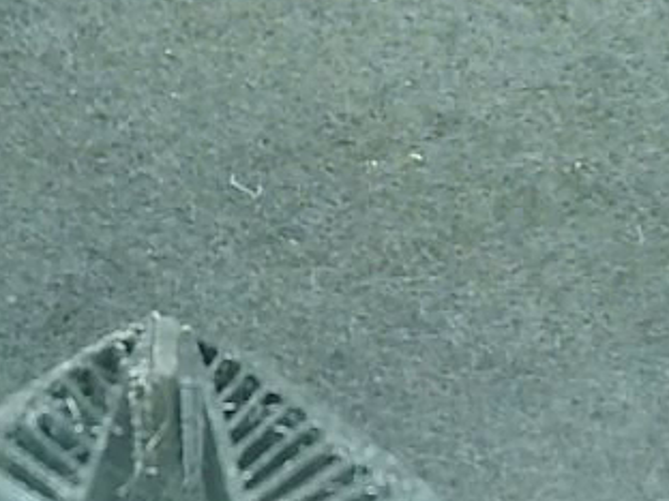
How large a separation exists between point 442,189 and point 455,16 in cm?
2.7

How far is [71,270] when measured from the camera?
146 millimetres

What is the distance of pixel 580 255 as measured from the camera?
15.3cm

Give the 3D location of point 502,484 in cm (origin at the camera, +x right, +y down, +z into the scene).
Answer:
(2.4, 3.4, 15.1)

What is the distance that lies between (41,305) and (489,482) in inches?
2.83

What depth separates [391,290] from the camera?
0.149 metres

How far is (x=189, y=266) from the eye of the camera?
0.484 feet

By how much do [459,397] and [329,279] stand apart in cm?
2.6

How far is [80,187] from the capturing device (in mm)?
147

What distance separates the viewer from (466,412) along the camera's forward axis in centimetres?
15.0

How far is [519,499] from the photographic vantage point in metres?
0.151

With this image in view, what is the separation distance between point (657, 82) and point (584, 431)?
2.12 inches

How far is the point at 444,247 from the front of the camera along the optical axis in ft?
0.492

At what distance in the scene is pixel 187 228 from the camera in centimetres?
14.8

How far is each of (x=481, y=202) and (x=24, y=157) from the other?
0.070m

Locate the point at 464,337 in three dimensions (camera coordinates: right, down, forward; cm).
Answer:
(1.9, 1.3, 15.0)

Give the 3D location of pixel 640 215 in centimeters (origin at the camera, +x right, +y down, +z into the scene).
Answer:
(4.5, -0.6, 15.4)
